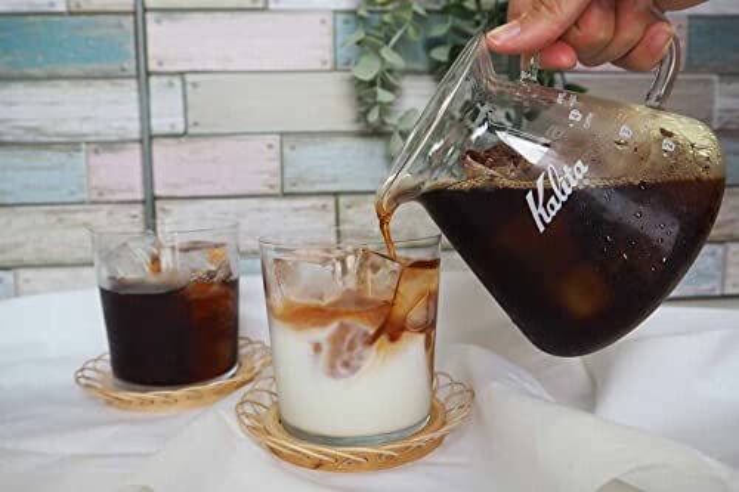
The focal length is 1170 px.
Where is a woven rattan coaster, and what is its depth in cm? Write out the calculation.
Position in the image: (352, 457)
Edge pixels: (246, 430), (464, 418)
Apparent span = sqrt((464 - 246)^2 + (430 - 418)^2) = 218 px
True span ≈ 10.4 cm
Distance from the camera = focal length * true span / apparent span = 1170 * 10.4 / 218 = 55.8 cm
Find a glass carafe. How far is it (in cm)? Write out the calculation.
Position in the image: (560, 198)
Edge pixels: (413, 133), (696, 254)
Apparent span = sqrt((696 - 413)^2 + (254 - 133)^2) = 308 px
True span ≈ 13.1 cm
Distance from the camera = focal length * true span / apparent span = 1170 * 13.1 / 308 = 49.8 cm
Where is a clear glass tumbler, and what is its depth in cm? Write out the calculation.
Position in the image: (352, 334)
Edge pixels: (342, 229), (362, 443)
Apparent span = sqrt((362 - 342)^2 + (443 - 229)^2) = 215 px
True span ≈ 10.1 cm
Distance from the camera = focal length * true span / apparent span = 1170 * 10.1 / 215 = 55.0 cm
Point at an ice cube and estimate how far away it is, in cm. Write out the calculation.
Position in the image: (309, 277)
Edge pixels: (268, 274), (342, 278)
Apparent span = sqrt((342 - 268)^2 + (278 - 274)^2) = 74 px
True span ≈ 3.5 cm
Distance from the camera = focal length * true span / apparent span = 1170 * 3.5 / 74 = 55.3 cm
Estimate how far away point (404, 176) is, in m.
0.503
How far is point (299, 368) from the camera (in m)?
0.552
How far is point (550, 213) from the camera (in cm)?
48.3
